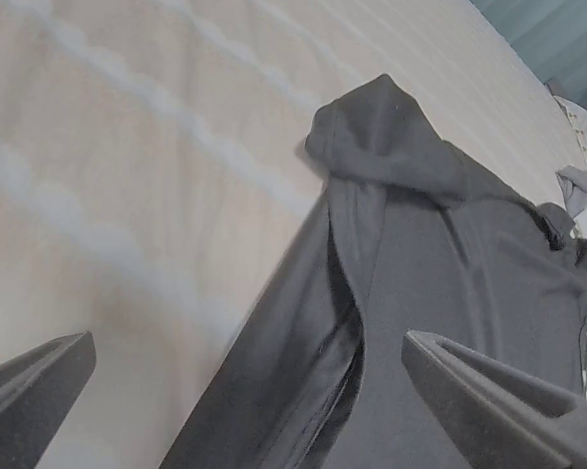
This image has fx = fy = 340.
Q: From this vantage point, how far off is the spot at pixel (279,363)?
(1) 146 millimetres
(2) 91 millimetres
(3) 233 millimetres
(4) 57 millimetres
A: (1) 146 millimetres
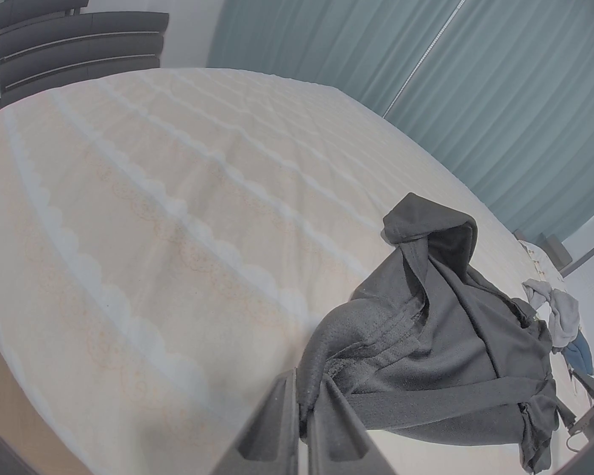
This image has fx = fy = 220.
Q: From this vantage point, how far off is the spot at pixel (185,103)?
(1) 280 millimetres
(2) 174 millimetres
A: (1) 280 millimetres
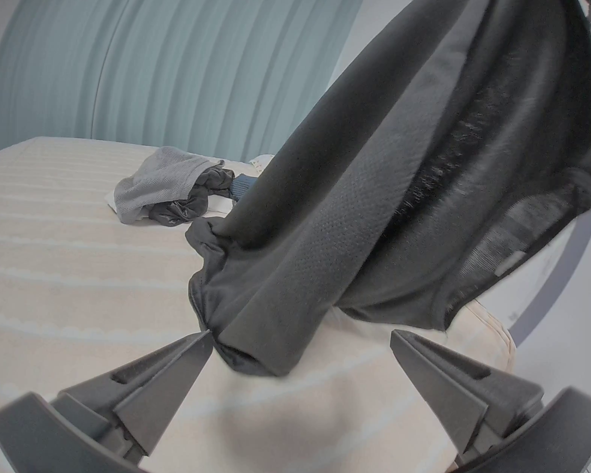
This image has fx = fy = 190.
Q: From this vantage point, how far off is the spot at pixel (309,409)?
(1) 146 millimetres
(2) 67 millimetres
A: (1) 146 millimetres
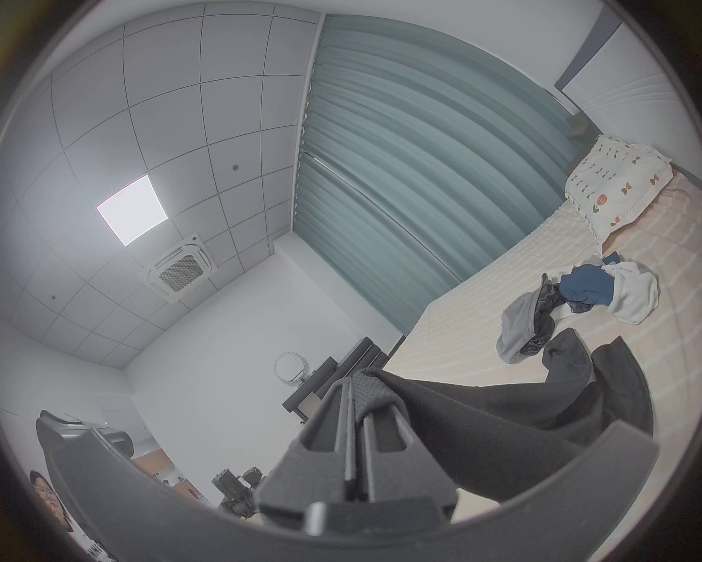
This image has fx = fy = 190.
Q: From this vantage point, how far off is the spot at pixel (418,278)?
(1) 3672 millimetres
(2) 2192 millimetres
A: (2) 2192 millimetres
